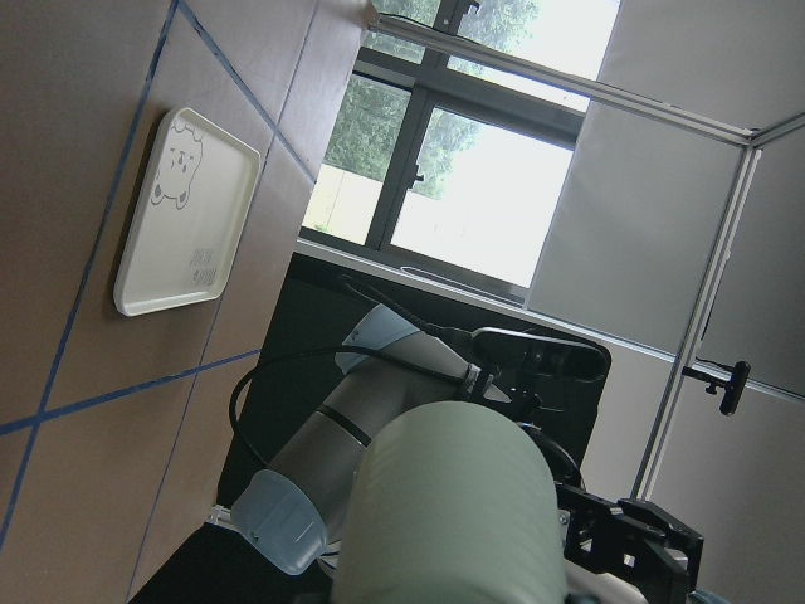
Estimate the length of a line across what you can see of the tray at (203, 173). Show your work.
Actual span ≈ 22.2 cm
Edges: (161, 308), (216, 126)
Span in the image = √((216 - 161)² + (308 - 126)²) = 190 px
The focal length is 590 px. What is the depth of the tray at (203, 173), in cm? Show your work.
Distance = focal length · actual span / span in the image = 590 · 22.2 / 190 = 68.9 cm
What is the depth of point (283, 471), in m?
0.431
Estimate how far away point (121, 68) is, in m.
0.477
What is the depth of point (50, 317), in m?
0.489
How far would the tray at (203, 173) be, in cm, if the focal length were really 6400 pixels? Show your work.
Distance = focal length · actual span / span in the image = 6400 · 22.2 / 190 = 747.8 cm
